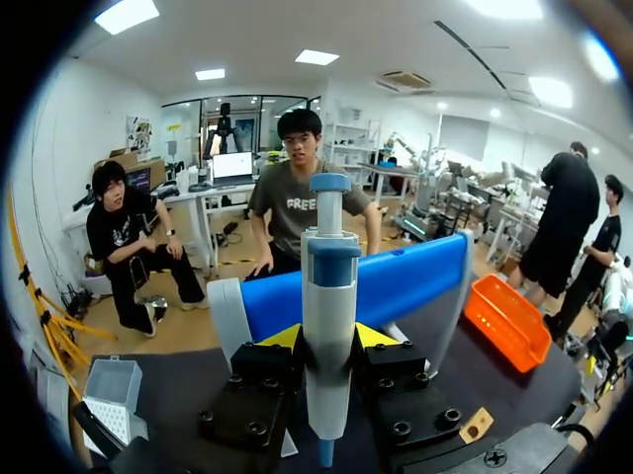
Input: Need to know if the surface at 293,195 is further from the camera than the pipette stand near 406,280. Yes or no?
Output: Yes.
Input: Distance from camera: which is greater, the grey-and-blue pipette near 329,295 or the surface at 306,185? Tell me briefly.
Output: The farther one is the surface at 306,185.
Input: Distance of the surface at 389,261 from the lens? Tell me briefly.
Output: The depth is 0.167m.
Input: Could you tell me how far apart the pipette stand near 406,280 and the surface at 293,195 really are? Tell me briefly.
Output: Roughly 0.827m in a straight line.
Input: The surface at 422,170 is how far from the camera? Tell me briefly.
Output: It's roughly 2.452m from the lens.
